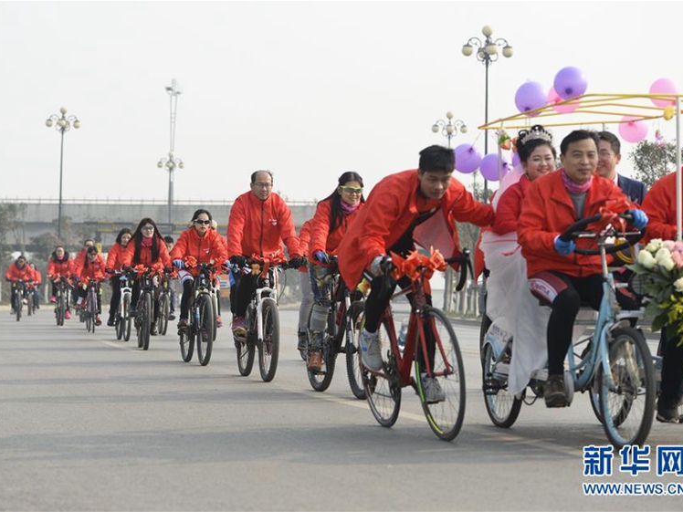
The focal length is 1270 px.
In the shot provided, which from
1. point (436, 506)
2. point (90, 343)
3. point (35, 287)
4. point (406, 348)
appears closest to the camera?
point (436, 506)

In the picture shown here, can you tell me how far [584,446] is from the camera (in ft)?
25.0

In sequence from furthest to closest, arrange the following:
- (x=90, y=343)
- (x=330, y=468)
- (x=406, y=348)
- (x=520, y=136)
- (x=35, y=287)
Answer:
(x=35, y=287) > (x=90, y=343) > (x=520, y=136) > (x=406, y=348) > (x=330, y=468)

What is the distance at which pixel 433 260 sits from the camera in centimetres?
779

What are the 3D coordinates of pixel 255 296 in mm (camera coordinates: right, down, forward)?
(-880, 410, 12979)

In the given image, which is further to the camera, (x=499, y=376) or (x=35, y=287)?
(x=35, y=287)

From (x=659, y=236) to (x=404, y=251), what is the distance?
5.59ft

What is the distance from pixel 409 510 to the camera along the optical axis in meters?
5.69

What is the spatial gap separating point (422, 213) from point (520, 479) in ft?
7.92

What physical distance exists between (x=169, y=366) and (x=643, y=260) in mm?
8628

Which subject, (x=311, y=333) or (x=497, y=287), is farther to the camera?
(x=311, y=333)

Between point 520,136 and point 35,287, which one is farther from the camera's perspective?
point 35,287

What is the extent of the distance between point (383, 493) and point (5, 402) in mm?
5573

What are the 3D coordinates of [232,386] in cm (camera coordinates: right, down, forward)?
(-104, 124, 1208)

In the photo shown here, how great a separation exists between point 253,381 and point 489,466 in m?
6.13

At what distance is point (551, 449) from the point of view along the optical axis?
7.56 m

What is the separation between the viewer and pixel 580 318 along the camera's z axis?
796cm

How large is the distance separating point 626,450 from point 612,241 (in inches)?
94.7

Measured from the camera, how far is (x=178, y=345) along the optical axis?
788 inches

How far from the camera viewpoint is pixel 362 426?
8.78 meters

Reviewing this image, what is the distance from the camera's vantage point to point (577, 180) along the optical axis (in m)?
7.93

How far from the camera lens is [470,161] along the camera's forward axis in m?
15.9

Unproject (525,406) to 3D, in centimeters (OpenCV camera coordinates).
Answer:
(146, 120, 1012)
